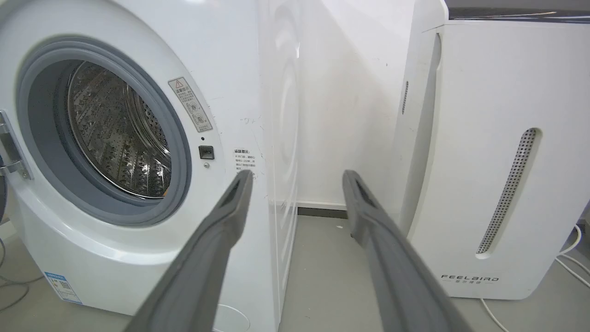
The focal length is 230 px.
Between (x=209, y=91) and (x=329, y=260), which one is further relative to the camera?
(x=329, y=260)

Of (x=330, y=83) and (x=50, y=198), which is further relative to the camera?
(x=330, y=83)

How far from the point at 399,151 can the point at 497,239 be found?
0.29 meters

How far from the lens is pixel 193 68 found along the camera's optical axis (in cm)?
28.8

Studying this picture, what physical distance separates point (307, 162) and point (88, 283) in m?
0.72

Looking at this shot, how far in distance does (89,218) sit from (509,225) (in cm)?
90.3

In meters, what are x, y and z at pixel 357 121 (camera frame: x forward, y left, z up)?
(0.794, -0.227, 0.149)

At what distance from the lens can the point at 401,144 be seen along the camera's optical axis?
1.877 ft

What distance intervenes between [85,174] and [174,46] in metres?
0.42

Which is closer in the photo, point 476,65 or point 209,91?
point 209,91

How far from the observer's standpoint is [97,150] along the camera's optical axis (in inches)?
21.23

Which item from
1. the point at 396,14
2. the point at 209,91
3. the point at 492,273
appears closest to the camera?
the point at 209,91

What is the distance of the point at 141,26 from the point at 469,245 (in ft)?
2.47

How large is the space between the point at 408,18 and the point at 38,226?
1.07 meters

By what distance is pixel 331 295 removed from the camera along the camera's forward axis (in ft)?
2.14

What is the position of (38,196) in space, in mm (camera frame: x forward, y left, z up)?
(456, 538, -68)

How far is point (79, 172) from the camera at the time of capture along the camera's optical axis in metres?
0.48

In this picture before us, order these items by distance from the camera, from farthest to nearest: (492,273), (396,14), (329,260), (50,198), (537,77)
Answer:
1. (329,260)
2. (396,14)
3. (492,273)
4. (50,198)
5. (537,77)

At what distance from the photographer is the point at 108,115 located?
0.57 m

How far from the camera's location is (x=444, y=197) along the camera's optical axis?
0.48m

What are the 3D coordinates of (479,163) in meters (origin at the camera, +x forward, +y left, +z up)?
(0.435, -0.366, 0.001)

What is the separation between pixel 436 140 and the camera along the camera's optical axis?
1.426 ft

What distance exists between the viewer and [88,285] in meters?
0.53
